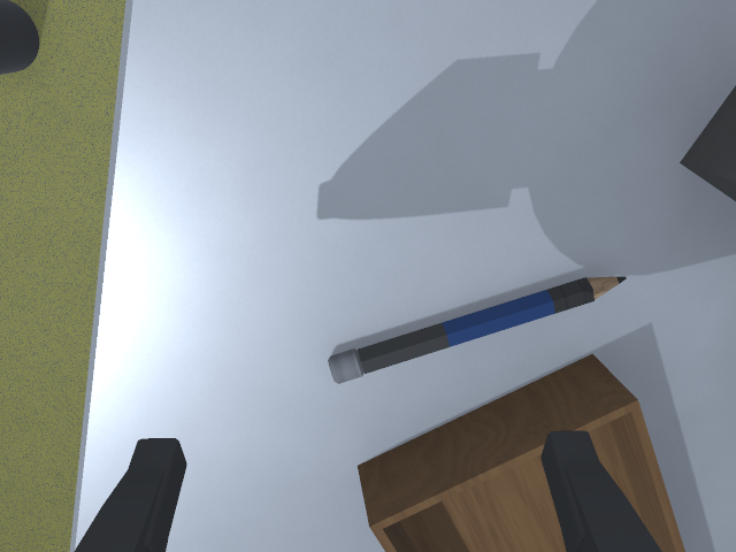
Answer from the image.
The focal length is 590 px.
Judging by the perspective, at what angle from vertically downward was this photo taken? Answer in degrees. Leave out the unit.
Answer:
24
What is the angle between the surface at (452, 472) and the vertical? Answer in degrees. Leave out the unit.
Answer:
0
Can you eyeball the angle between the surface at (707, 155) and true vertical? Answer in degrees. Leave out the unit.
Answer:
0
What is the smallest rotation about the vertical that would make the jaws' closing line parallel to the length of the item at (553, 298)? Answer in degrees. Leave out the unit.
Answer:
15
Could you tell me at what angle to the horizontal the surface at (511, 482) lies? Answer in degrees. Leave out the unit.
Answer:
0
